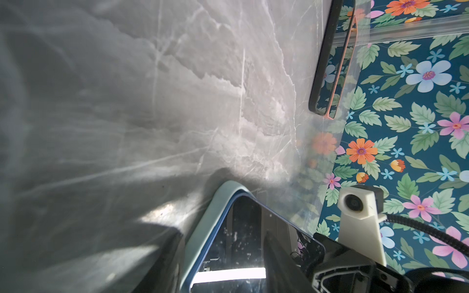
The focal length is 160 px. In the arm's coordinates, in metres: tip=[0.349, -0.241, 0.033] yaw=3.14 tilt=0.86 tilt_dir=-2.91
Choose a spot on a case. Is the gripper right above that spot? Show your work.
Case: pixel (210, 215)
Where the gripper would land: (221, 241)
Gap right in the image: about 0.002 m
Gap up in the image: about 0.010 m
Image right, in the arm's axes = (cos(yaw), sin(yaw)) = (cos(3.14), sin(3.14)) = (-1.000, 0.002)
Image up, in the arm's axes = (-sin(yaw), cos(yaw)) = (-0.002, -1.000)
Move = gap right * image right + gap up * image up = 0.002 * (-1.000, 0.002) + 0.010 * (-0.002, -1.000) = (-0.002, -0.010) m
Goal = tip + move = (0.349, -0.241) + (-0.002, -0.010) = (0.347, -0.251) m
Length of the move = sqrt((-0.002)^2 + (-0.010)^2) = 0.010 m
Lined up (within 0.02 m)? 0.010 < 0.02, so yes
